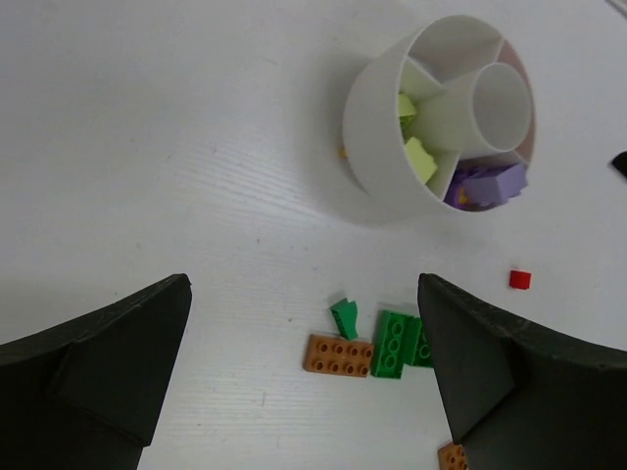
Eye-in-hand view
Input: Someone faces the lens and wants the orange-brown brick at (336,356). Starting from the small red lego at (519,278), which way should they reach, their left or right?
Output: right
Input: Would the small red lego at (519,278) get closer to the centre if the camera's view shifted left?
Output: no
